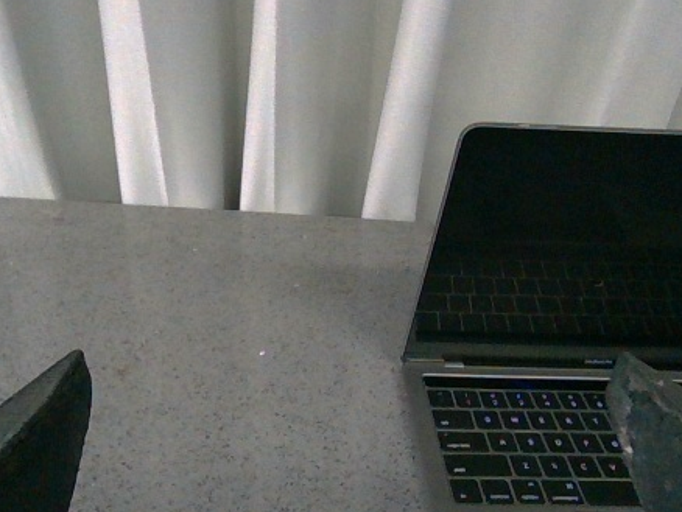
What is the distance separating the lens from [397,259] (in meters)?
0.606

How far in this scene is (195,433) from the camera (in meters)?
0.406

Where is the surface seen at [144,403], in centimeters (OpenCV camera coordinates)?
(-13.6, 10.2, 42.1)

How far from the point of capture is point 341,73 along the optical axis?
0.603 m

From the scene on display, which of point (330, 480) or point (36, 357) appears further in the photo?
point (36, 357)

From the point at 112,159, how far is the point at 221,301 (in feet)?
0.774

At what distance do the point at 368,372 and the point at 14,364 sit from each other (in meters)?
0.262

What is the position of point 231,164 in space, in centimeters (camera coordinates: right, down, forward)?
(-11.8, -9.8, 65.7)

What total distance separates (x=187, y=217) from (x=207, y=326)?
177mm

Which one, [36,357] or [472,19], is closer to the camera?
[36,357]

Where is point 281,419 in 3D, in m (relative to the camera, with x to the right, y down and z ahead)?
(-0.041, 0.112, 0.424)

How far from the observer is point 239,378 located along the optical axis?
450 mm

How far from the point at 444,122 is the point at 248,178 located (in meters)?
0.204

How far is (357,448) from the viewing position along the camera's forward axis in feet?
1.349

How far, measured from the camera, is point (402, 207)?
25.90 inches

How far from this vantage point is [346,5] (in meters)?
0.565

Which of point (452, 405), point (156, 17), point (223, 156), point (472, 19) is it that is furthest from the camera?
point (223, 156)

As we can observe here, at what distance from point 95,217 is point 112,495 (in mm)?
338

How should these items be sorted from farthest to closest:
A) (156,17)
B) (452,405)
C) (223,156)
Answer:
(223,156) > (156,17) > (452,405)

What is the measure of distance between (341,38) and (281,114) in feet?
0.299

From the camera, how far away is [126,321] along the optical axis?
1.607ft

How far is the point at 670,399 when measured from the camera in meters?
0.090

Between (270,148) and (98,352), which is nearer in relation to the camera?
(98,352)
